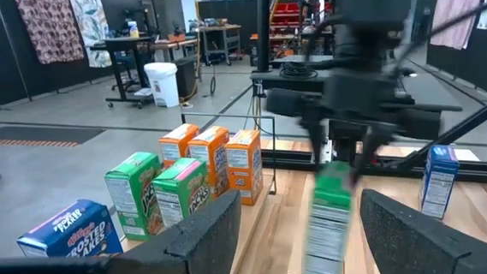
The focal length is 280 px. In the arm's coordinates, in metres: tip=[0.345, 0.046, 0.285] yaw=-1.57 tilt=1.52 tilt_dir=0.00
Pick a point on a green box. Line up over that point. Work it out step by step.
Green box: pixel (181, 187)
Where the gripper would land: below the image
Offset right in the image ≈ -0.139 m
Offset up in the image ≈ 0.227 m
Image right, in the arm's axes = (cos(yaw), sin(yaw)) = (cos(-1.57), sin(-1.57)) = (0.001, -1.000)
Image up, in the arm's axes = (-sin(yaw), cos(yaw)) = (1.000, 0.001)
Move = offset right · image right + offset up · image up = -0.139 · (0.001, -1.000) + 0.227 · (1.000, 0.001) = (0.227, 0.139) m
Target = tip + move = (0.345, 0.046) + (0.227, 0.139) = (0.572, 0.185) m
Distance to move = √(0.227² + 0.139²) = 0.266 m
Lined up to begin with (within 0.02 m)? 0.266 ≥ 0.02, so no
